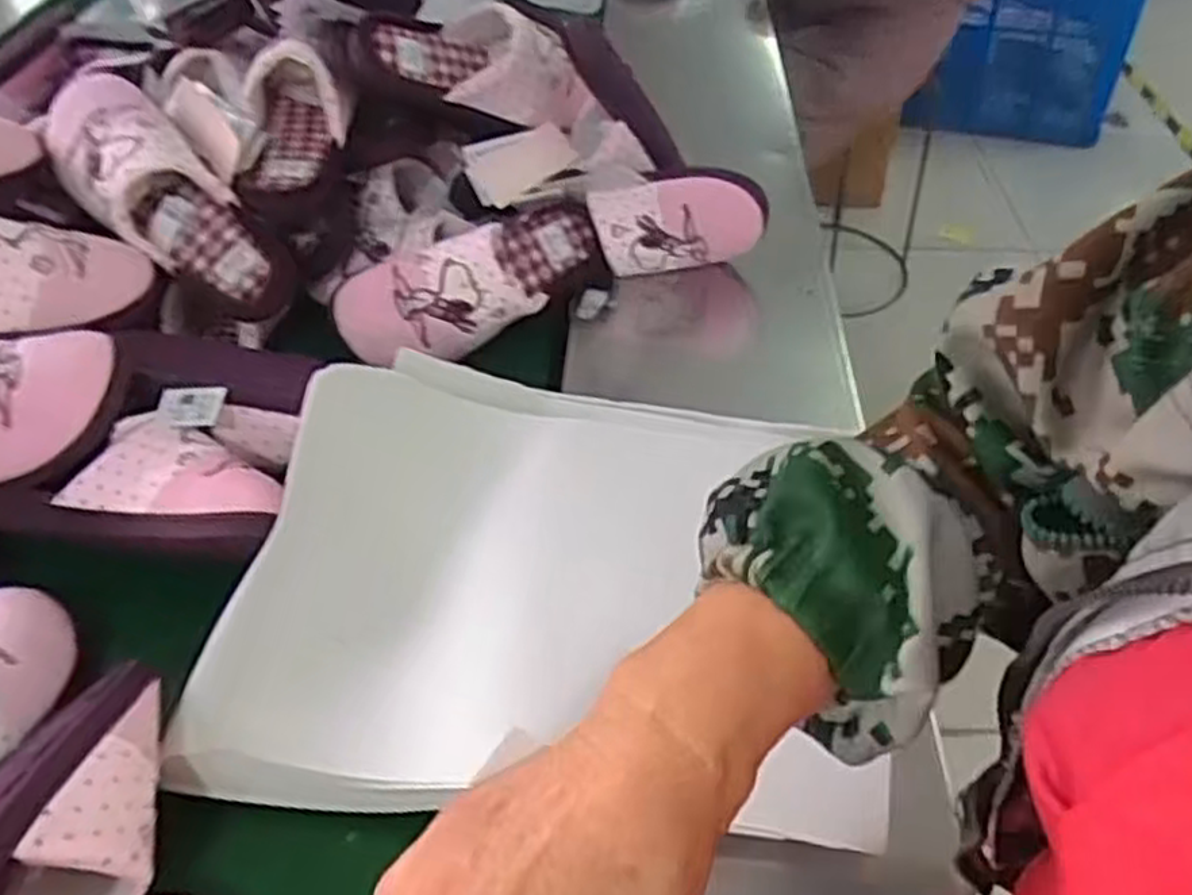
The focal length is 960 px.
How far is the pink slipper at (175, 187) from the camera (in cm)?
75.4
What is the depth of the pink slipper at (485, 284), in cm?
80.8
